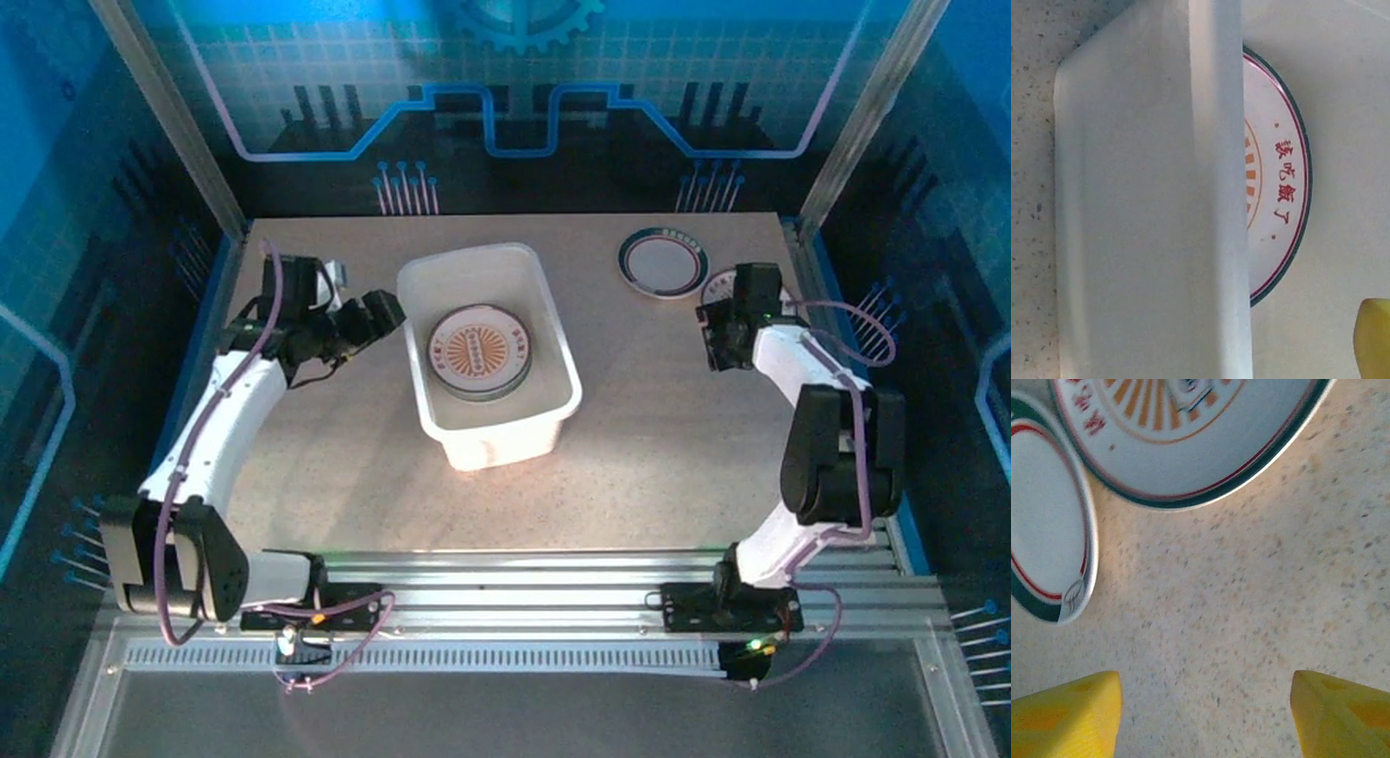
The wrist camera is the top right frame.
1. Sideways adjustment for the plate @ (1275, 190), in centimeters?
The left/right gap between the gripper fingers and the plate @ (1275, 190) measures 7 cm right.
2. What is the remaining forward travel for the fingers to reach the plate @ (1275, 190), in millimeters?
To be level with the plate @ (1275, 190), the gripper must still advance 222 mm.
